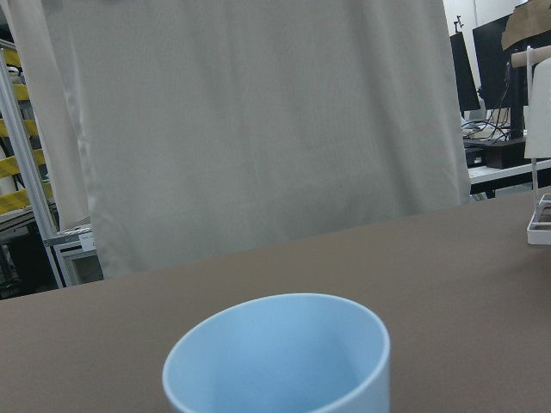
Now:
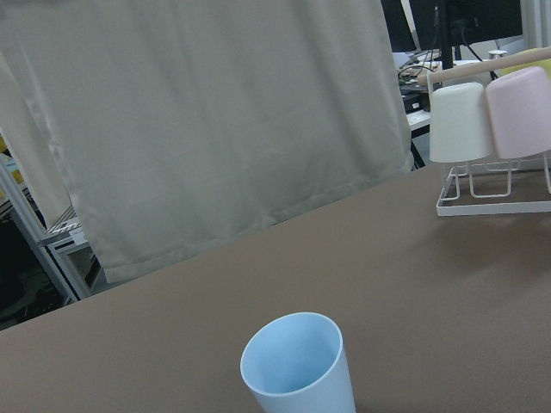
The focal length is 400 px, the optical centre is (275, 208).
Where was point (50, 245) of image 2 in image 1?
[56, 246]
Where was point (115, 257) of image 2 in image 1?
[121, 271]
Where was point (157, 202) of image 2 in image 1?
[176, 219]
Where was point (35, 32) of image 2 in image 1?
[88, 25]
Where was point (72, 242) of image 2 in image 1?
[80, 247]
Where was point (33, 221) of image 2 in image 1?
[45, 219]
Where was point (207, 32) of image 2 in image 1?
[260, 47]
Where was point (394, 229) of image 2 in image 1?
[460, 255]
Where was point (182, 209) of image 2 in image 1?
[201, 231]
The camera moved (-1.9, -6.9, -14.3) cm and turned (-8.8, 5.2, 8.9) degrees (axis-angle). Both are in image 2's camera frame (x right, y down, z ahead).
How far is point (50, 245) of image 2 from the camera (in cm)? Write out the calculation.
Match in image 1: (56, 246)
Lens distortion: small
Corrected for the turn = (56, 246) rotated by (8.8, -5.2, -8.9) degrees = (13, 223)
Shift in x = 13 - 50 = -37 px
Pixels from centre = 13 - 275 = -262 px
Depth = (focal length * move right - pixels from centre * move ahead) / shift = (400 * (-1.9) - (-262) * (-14.3)) / (-37) = (-760 - 3746.6) / (-37) = -4506.6 / (-37) = 121.8 cm
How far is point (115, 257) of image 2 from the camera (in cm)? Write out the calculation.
Match in image 1: (121, 271)
Lens distortion: small
Corrected for the turn = (121, 271) rotated by (8.8, -5.2, -8.9) degrees = (88, 237)
Shift in x = 88 - 115 = -27 px
Pixels from centre = 88 - 275 = -187 px
Depth = (focal length * move right - pixels from centre * move ahead) / shift = (400 * (-1.9) - (-187) * (-14.3)) / (-27) = (-760 - 2674.1) / (-27) = -3434.1 / (-27) = 127.2 cm
